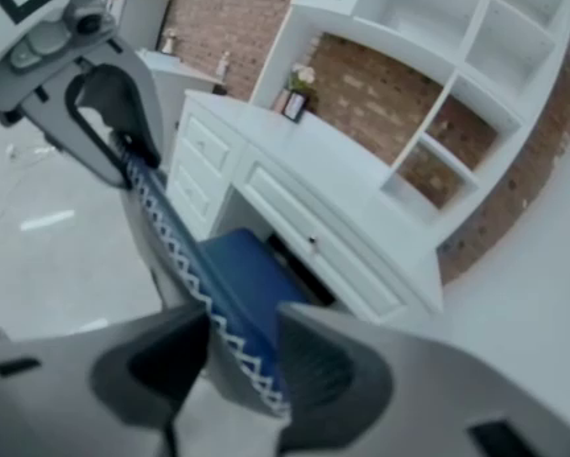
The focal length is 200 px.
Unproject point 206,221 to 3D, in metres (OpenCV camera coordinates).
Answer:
(-0.303, -0.025, 0.720)

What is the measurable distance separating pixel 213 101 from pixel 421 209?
0.940 m

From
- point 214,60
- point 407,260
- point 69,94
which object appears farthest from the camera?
point 214,60

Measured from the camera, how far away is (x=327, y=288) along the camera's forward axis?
4.011ft

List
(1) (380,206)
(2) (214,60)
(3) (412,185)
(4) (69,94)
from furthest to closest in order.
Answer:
(2) (214,60), (3) (412,185), (1) (380,206), (4) (69,94)

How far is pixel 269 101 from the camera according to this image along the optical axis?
92.9 centimetres

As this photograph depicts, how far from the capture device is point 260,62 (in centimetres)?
104.2

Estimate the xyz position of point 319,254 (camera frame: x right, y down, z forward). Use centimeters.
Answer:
(8.5, 6.2, 48.4)

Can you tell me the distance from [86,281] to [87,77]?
2.978 ft

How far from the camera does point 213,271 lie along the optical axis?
0.105 meters

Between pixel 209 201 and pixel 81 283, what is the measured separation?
67.1cm

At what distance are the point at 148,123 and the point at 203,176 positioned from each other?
0.575 metres

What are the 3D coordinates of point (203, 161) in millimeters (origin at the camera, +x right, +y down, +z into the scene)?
(-282, -237, 628)

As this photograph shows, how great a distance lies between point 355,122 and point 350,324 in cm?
105.7

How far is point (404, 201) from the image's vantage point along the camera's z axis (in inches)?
30.33

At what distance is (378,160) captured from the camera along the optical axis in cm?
84.6

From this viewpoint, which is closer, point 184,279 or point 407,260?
point 184,279

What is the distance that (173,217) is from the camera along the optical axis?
0.360 feet

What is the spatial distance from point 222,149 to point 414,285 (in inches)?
24.13

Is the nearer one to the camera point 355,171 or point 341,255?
point 341,255

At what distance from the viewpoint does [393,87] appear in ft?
2.501

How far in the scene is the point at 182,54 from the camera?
52.74 inches

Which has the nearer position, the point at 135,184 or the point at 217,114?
the point at 135,184
